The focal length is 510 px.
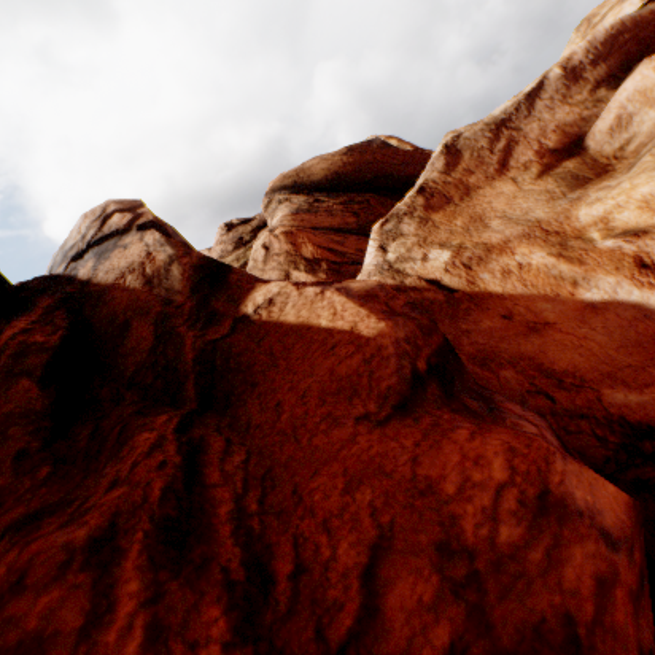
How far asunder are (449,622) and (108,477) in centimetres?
237

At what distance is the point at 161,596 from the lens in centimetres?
256

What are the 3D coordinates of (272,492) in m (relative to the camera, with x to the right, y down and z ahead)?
(-0.39, 1.16, 3.48)

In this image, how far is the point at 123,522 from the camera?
287 centimetres

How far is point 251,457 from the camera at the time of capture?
12.5 ft

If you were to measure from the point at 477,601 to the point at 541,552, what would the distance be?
50cm

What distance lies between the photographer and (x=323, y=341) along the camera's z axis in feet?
14.8

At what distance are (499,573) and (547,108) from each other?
24.8ft

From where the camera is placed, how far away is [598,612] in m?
2.89

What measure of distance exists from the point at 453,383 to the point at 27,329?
13.6ft

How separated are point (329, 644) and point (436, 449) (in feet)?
4.63

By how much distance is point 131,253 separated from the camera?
6.49m

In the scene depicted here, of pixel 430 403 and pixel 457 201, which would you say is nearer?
pixel 430 403

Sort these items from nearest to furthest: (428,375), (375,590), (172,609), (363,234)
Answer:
(172,609)
(375,590)
(428,375)
(363,234)

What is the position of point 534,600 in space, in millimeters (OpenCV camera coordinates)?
(1142, 1523, 2835)

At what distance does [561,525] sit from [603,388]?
11.4 feet

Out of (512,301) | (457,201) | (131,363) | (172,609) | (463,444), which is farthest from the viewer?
(457,201)

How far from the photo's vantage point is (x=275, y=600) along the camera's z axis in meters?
2.69

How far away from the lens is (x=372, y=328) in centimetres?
439

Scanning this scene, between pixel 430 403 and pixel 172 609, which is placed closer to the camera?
pixel 172 609

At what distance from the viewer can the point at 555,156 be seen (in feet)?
26.9

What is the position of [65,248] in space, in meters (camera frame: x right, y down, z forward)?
(-4.04, -1.20, 7.62)

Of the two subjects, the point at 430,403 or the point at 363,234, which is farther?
the point at 363,234
